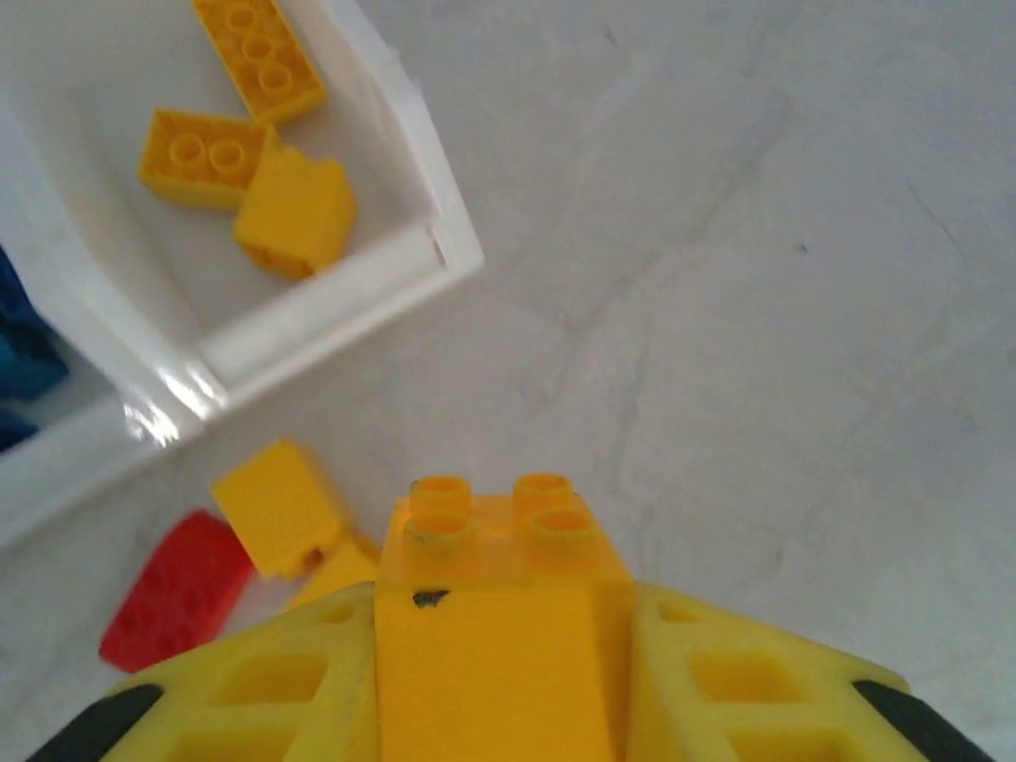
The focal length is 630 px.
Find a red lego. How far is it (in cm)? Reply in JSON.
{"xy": [192, 580], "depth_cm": 22.3}
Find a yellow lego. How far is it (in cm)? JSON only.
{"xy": [273, 75], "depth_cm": 25.6}
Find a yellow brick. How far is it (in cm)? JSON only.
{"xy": [288, 515], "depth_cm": 21.6}
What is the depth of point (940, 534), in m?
0.253
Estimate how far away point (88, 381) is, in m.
0.251
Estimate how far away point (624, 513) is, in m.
0.251
